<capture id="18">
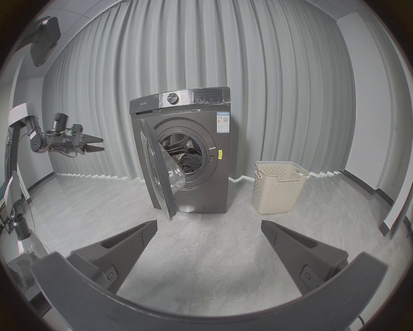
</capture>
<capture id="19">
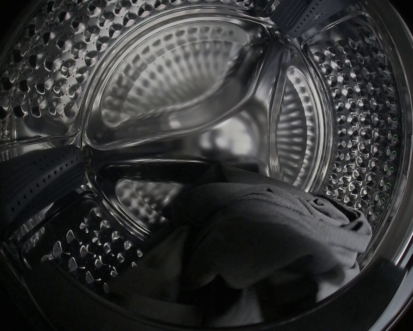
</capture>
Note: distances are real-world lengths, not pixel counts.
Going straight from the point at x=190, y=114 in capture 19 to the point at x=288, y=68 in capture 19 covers 8 inches.
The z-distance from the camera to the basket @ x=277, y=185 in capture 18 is 26 inches.
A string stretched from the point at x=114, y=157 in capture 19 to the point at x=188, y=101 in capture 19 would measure 6 inches.
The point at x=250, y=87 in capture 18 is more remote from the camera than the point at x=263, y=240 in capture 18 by 14 inches.
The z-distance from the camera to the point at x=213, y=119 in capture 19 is 6 inches.
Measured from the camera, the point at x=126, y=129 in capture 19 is 6 inches away.
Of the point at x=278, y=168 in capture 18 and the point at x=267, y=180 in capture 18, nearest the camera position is the point at x=267, y=180 in capture 18.
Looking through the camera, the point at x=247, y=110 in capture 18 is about 40 inches away.
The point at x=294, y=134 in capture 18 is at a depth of 41 inches.
